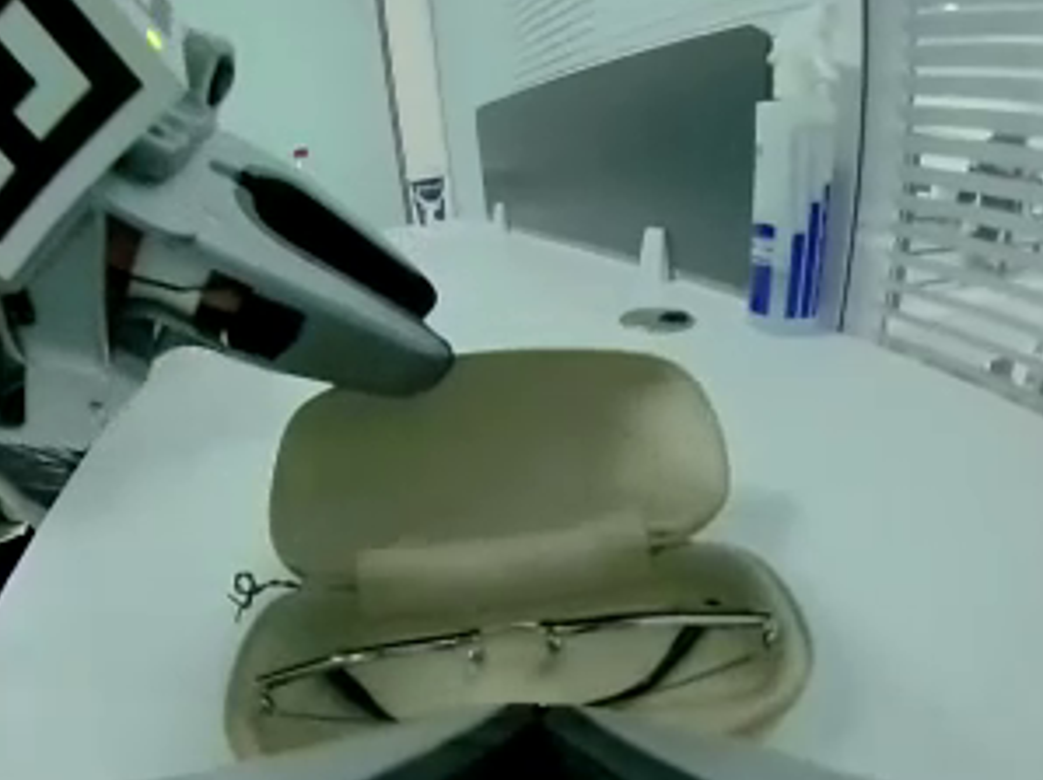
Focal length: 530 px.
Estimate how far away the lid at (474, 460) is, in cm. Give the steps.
True size ≈ 16.2 cm
Edges: (276, 484), (717, 431)
Apparent size = √((717 − 276)² + (484 − 431)²) = 444 px
Depth = focal length × true size ÷ apparent size = 530 × 16.2 ÷ 444 = 19.3 cm
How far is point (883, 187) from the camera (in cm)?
35.1
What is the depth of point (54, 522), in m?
0.264
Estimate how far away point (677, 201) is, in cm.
53.7
